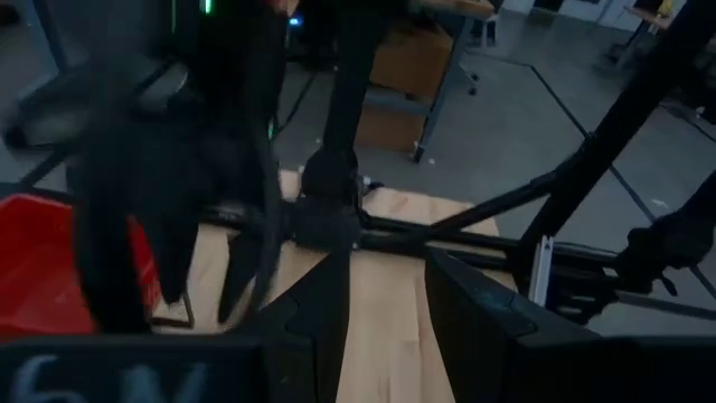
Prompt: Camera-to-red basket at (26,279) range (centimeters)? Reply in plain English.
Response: The distance between the camera and the red basket at (26,279) comes out to 36.7 centimeters.

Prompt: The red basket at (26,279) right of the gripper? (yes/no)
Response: no

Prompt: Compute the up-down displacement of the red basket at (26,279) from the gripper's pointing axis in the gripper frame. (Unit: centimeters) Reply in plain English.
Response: In the gripper's frame, the red basket at (26,279) sits relative to its pointing line, up or down, at 14.1 centimeters down.

